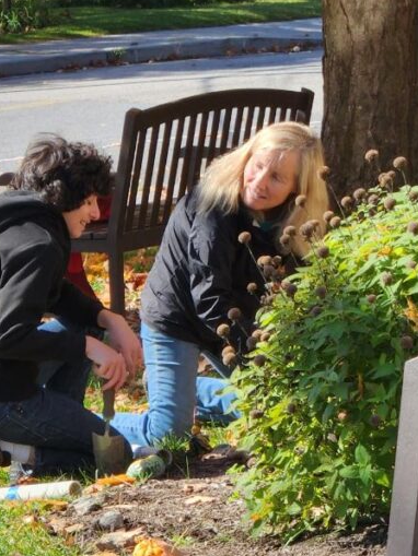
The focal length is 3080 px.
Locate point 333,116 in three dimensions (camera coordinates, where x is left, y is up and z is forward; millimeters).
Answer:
(-600, 783, 14904)

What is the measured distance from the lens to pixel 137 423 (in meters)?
11.6

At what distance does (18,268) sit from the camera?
34.1ft

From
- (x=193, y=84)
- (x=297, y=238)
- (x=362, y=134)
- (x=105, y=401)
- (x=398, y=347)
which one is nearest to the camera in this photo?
(x=398, y=347)

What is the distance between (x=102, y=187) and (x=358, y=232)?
213cm

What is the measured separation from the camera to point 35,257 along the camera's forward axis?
10.4 meters

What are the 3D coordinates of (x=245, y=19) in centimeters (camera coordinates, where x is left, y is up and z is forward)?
(-62, 440, 5232)

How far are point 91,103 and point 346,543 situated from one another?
2477 centimetres

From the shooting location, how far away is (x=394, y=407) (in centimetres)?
811

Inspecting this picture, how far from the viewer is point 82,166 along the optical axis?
35.2 ft

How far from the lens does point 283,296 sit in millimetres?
8681

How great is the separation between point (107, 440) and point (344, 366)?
279 centimetres

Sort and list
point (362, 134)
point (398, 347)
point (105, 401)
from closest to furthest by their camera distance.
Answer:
point (398, 347) < point (105, 401) < point (362, 134)

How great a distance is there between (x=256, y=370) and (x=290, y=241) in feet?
6.22

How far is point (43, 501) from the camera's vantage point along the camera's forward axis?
32.8 ft

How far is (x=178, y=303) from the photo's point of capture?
1148 cm

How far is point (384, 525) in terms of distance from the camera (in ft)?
28.3

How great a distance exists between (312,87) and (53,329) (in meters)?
22.3

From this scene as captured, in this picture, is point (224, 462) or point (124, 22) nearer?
point (224, 462)

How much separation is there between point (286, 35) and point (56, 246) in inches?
1445

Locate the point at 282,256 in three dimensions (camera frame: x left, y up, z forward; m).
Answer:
(-0.25, 0.07, 10.49)

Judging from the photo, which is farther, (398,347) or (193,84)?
(193,84)

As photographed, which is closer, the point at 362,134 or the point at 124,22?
the point at 362,134
